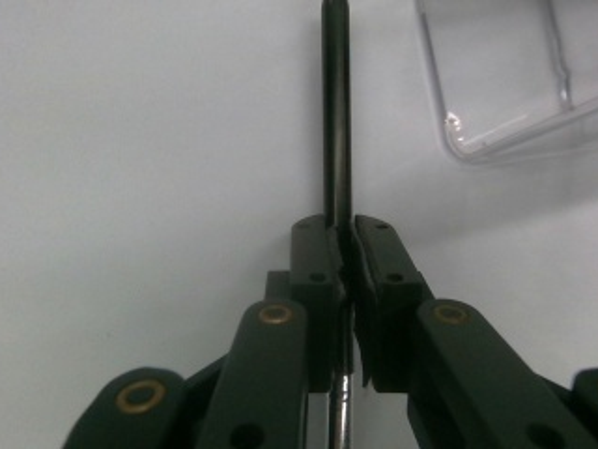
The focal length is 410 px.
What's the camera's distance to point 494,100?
12.3 centimeters
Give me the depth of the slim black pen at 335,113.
9.6 centimeters
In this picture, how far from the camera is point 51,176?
10.9 centimeters
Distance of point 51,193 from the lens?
10.9 centimeters
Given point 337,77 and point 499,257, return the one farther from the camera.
point 499,257
